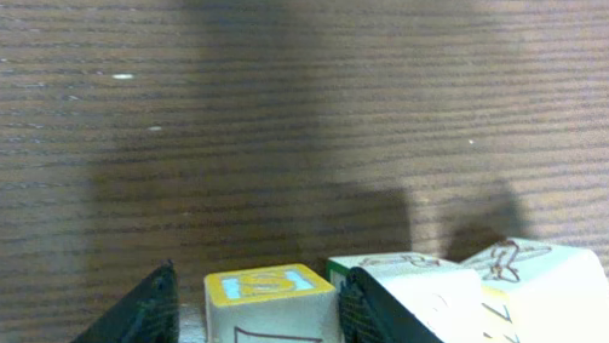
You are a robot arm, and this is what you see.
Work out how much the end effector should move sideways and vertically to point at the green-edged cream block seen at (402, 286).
3.5 centimetres right; 0.1 centimetres up.
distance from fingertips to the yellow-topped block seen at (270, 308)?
1.5 centimetres.
